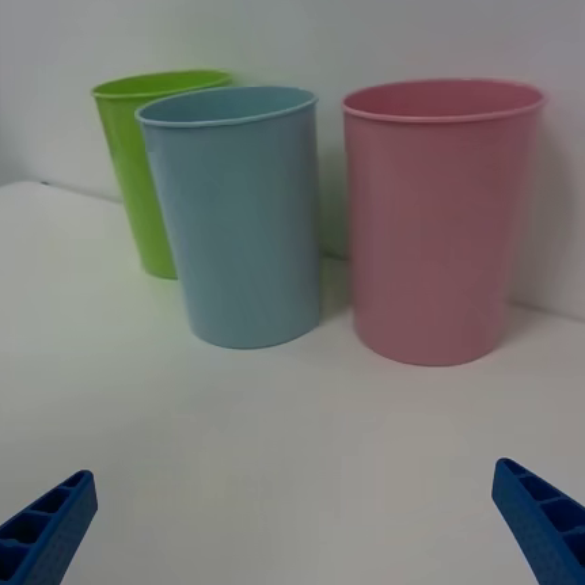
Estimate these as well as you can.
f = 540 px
Would cropping away the right half of the photo leave the part of the lime green bin seen at 117,106 in it?
Yes
A hand reaching in from which edge of the photo is less likely to knock the pink bin seen at 436,194, right or left?
Left
